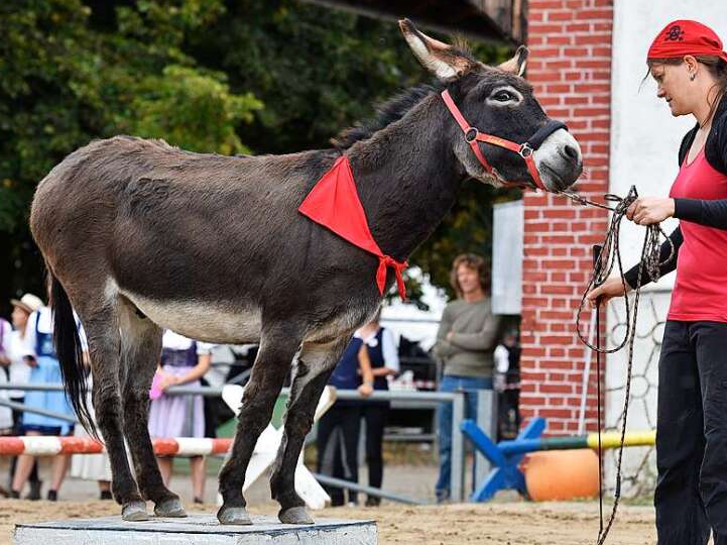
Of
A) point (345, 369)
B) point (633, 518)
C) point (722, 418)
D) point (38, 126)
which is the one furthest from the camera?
point (38, 126)

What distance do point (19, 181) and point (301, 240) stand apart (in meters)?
14.7

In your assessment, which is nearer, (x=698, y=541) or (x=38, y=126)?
(x=698, y=541)

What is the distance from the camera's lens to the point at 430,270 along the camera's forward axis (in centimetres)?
2514

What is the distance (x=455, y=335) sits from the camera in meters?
13.7

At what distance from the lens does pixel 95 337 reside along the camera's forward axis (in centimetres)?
690

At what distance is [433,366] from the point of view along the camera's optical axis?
2500 cm

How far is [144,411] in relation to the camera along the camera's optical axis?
700 centimetres

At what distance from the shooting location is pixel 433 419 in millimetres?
25409

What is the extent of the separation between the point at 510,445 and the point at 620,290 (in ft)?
19.5

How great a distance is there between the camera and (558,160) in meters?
6.33

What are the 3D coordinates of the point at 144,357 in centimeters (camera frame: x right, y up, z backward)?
(-96, -37, -709)

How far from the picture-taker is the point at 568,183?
6.36m

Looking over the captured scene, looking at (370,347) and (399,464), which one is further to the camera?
(399,464)

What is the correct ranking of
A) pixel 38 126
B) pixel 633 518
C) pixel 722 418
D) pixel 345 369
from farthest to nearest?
pixel 38 126
pixel 345 369
pixel 633 518
pixel 722 418

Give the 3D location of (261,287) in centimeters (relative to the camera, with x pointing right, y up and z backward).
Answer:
(-41, -6, -656)

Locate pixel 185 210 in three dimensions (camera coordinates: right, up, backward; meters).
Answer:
(-0.74, 0.26, -6.73)

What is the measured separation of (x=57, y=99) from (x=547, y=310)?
9.48 m

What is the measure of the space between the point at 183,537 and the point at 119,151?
176 cm

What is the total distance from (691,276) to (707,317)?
0.58 feet

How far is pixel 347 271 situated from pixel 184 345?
667 centimetres

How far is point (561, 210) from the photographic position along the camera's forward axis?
44.2ft

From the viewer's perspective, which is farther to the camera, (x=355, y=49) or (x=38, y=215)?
(x=355, y=49)
